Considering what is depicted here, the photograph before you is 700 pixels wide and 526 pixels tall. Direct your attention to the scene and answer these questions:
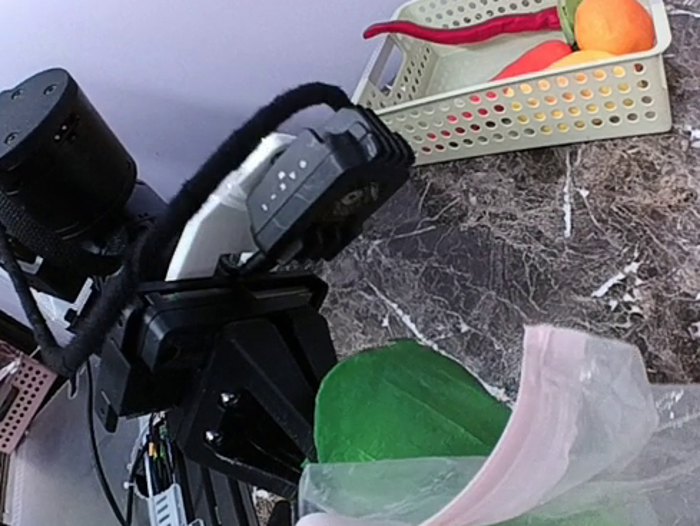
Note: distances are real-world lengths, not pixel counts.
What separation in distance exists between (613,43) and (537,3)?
159 millimetres

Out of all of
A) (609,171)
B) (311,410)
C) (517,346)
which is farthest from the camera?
(609,171)

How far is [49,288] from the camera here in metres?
0.228

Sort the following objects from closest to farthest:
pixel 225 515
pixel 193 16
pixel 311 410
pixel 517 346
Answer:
1. pixel 311 410
2. pixel 517 346
3. pixel 225 515
4. pixel 193 16

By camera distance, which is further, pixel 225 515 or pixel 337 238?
pixel 225 515

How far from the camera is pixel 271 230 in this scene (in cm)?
15.4

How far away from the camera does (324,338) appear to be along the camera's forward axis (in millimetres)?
190

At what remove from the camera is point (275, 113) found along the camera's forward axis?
141 millimetres

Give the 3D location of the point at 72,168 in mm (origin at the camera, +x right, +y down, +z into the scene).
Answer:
(-108, -38, 169)

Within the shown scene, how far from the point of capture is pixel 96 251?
201 mm

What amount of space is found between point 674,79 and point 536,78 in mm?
149

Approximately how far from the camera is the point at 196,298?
166 mm

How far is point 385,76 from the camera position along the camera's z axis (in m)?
0.513

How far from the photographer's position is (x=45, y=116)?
0.508ft

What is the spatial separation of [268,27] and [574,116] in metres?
0.400

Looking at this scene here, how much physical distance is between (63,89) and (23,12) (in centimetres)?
44.9

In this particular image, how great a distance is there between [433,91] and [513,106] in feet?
0.638

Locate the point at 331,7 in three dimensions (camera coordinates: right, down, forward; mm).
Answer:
(-18, -333, 585)

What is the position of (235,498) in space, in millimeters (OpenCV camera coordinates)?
(-93, 198, 372)

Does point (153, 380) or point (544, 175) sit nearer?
point (153, 380)

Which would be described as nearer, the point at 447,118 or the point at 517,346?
the point at 517,346

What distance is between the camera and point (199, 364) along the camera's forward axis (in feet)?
0.541

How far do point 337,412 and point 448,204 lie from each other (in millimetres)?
308
